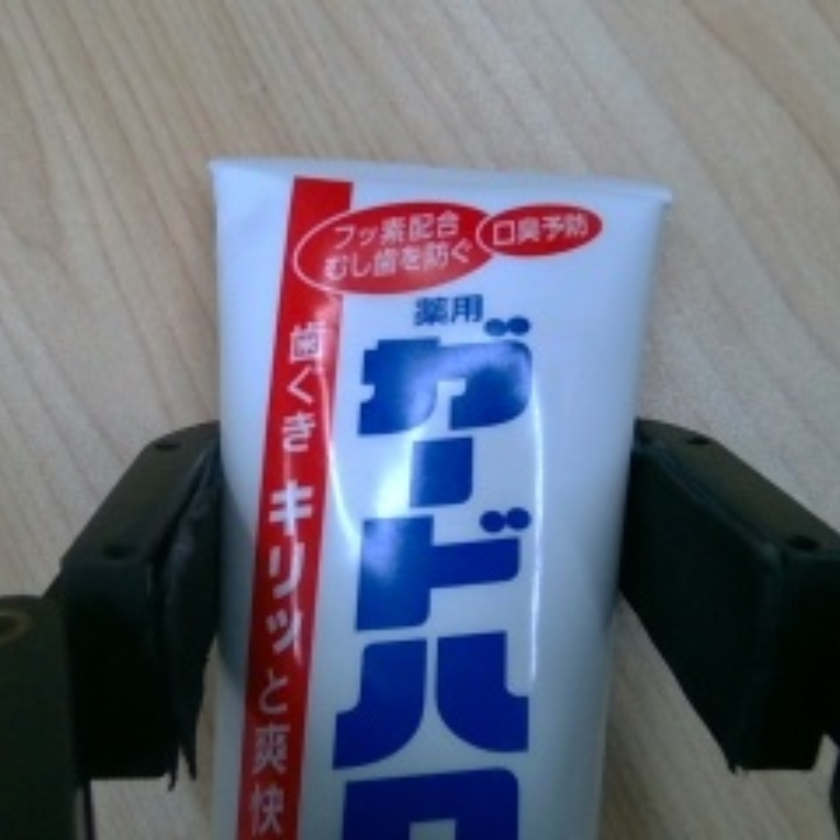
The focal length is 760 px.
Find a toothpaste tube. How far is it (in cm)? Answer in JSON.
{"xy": [432, 288], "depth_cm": 8.9}
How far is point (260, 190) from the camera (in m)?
0.096
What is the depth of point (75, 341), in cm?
11.1
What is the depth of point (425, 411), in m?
0.087
